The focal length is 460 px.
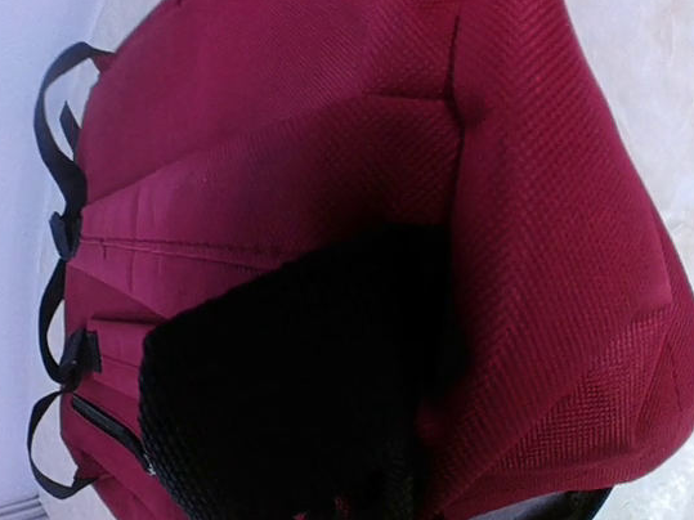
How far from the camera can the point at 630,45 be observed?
14.1 cm

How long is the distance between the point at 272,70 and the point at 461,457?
15.3cm

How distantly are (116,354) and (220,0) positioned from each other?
20.6 centimetres

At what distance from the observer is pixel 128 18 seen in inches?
13.69

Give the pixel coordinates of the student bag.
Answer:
(336, 111)

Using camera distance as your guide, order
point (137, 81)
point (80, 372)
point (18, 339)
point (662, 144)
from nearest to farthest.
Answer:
point (662, 144)
point (137, 81)
point (80, 372)
point (18, 339)

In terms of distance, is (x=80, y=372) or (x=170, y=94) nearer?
(x=170, y=94)

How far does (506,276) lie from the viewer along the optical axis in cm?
6.6

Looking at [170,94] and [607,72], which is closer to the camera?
[607,72]

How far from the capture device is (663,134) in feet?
0.450

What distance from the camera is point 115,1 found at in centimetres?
36.9

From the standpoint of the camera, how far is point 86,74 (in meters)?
0.393

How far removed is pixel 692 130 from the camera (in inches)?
5.13

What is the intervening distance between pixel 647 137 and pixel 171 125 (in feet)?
0.693

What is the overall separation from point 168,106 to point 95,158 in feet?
0.295

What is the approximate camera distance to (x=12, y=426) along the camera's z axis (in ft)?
1.731

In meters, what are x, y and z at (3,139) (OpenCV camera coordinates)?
(-0.397, -0.136, 0.407)

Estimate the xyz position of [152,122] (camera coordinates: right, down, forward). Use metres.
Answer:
(-0.104, -0.072, 0.219)
